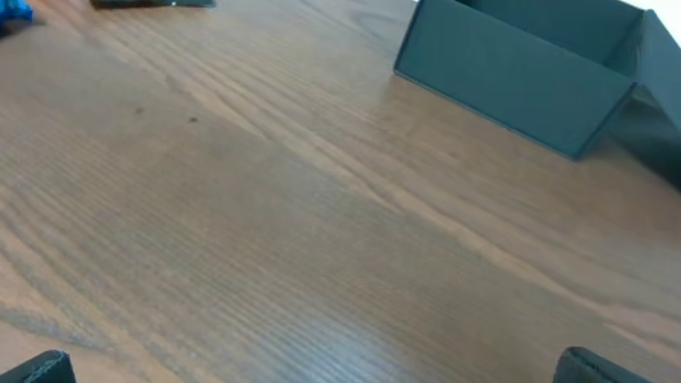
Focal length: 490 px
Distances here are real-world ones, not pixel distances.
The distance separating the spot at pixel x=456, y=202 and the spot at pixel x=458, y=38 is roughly 151 millimetres.
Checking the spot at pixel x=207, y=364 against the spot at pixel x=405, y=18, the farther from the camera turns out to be the spot at pixel x=405, y=18.
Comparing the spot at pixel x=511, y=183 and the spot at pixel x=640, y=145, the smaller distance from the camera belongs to the spot at pixel x=511, y=183.
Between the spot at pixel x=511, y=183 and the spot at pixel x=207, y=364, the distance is 270 millimetres.
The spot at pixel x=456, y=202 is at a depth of 358 millimetres.
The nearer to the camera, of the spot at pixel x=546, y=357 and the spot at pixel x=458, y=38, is the spot at pixel x=546, y=357.
